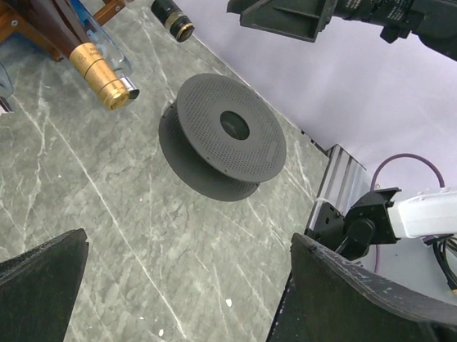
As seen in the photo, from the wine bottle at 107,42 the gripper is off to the right.
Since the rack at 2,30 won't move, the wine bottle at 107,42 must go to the left in the image to meet it.
